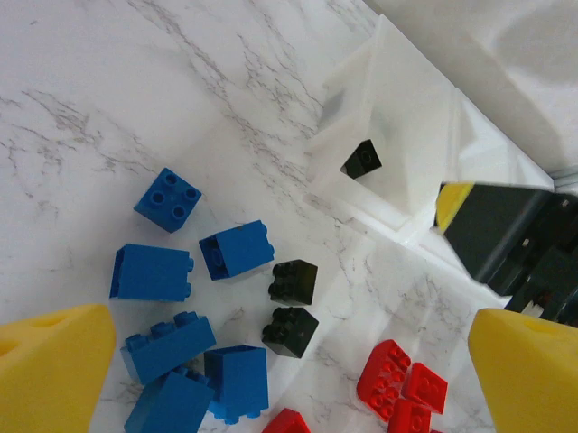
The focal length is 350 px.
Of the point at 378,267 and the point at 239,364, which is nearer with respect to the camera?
the point at 239,364

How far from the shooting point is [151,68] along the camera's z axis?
271 mm

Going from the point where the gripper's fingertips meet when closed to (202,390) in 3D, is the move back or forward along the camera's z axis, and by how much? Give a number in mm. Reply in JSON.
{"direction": "forward", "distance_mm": 115}

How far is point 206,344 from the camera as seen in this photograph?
8.57 inches

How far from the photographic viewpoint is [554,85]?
55.4 centimetres

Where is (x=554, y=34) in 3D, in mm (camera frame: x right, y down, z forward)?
(363, -246, 478)

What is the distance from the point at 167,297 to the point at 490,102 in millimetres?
638

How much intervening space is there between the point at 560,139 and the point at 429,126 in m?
0.463

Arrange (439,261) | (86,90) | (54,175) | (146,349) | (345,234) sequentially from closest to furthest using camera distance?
(146,349) < (54,175) < (86,90) < (345,234) < (439,261)

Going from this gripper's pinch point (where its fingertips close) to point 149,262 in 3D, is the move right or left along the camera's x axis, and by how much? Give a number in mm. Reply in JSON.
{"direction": "left", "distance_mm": 83}

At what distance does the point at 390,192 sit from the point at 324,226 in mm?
94

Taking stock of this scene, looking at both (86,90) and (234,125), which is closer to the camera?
(86,90)

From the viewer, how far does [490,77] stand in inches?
22.25

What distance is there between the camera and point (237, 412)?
0.219 m

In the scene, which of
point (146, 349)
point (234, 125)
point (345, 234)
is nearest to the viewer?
point (146, 349)

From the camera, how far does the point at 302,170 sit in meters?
0.337

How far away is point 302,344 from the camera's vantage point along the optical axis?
0.847 ft

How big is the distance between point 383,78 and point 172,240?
279mm

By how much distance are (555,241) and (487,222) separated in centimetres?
3.1

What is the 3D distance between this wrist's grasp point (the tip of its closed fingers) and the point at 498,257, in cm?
14.1

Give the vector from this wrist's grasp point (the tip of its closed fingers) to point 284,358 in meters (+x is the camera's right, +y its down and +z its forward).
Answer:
(-0.004, 0.085, 0.186)

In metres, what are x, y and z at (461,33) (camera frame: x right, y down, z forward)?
(0.250, -0.262, 0.505)

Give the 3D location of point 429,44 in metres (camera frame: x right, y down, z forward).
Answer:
(0.215, -0.258, 0.531)

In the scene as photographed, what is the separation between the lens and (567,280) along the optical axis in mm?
156

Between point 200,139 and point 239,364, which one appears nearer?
point 239,364

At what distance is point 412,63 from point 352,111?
12.3 centimetres

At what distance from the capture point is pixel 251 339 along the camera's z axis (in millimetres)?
269
